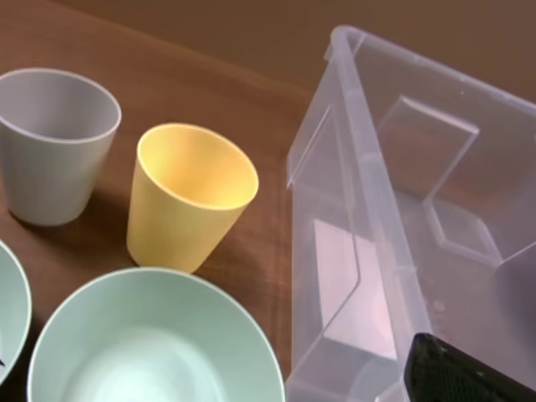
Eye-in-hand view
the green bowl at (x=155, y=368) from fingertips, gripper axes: Left by 1 inch, down by 5 inches, forward by 4 inches.
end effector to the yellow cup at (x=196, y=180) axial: 8 inches.
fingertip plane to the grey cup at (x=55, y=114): 9 inches.
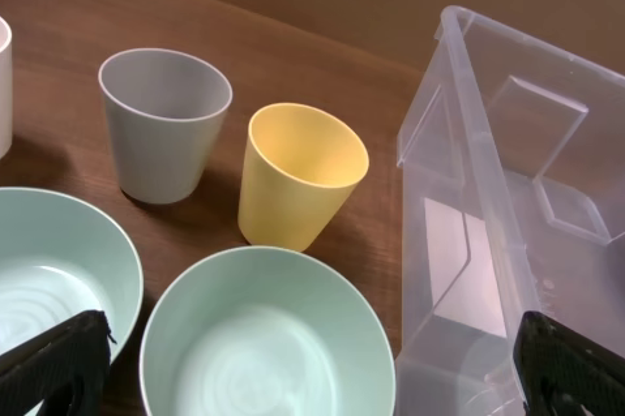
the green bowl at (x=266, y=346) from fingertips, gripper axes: Left by 1 inch, down by 5 inches, forward by 4 inches.
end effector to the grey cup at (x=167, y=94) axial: 9 inches.
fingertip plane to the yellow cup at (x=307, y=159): 8 inches.
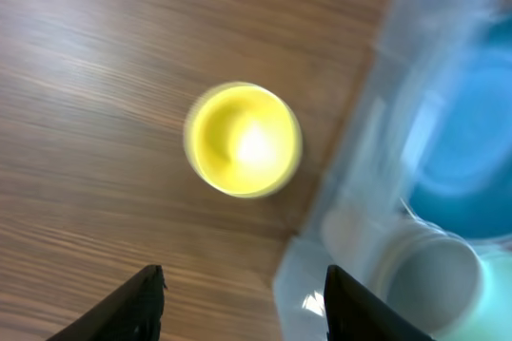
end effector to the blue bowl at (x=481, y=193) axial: 8 inches.
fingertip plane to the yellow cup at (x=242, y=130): 8 inches.
